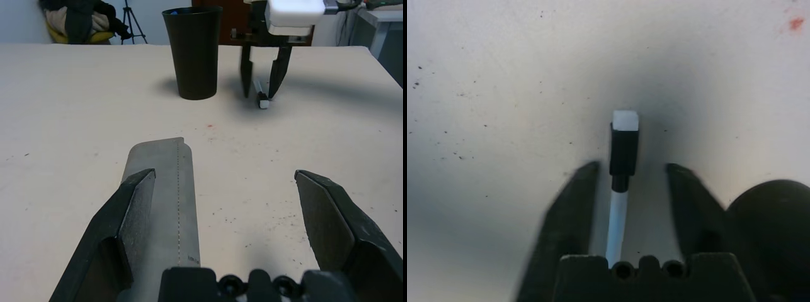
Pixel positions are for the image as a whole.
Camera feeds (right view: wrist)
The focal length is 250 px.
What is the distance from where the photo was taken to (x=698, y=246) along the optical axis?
0.081m

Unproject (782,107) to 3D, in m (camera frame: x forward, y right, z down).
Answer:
(0.121, 0.087, -0.021)

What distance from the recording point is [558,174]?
0.128 m

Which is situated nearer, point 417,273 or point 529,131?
point 529,131

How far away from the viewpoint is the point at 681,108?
0.118 metres

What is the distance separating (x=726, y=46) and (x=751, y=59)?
1.4 cm

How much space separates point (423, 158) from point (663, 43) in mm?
125

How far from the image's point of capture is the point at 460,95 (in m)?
0.108

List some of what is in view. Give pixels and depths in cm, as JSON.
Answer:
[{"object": "marker", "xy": [621, 189], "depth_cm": 12.6}]

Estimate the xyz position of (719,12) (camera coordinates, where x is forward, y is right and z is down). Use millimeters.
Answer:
(101, 47, -57)

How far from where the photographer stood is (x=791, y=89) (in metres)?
0.118

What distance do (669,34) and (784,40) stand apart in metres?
0.052

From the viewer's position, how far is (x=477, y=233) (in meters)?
0.140

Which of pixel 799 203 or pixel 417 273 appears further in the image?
pixel 417 273

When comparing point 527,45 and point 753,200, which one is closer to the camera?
point 527,45

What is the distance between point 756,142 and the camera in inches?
5.05

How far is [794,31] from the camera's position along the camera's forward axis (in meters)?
0.107
